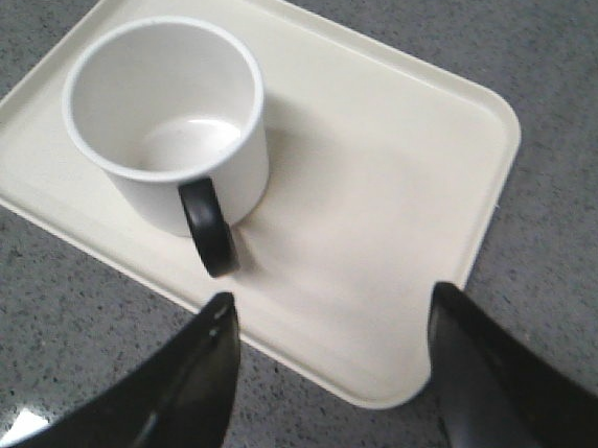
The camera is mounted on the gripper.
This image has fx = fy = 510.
Q: Hey, how wide's the white mug, in inches? Just the number.
A: 4.6
Q: I want to know how far the white mug is from the camera. (Unit: inches) Just the number.
A: 12.2
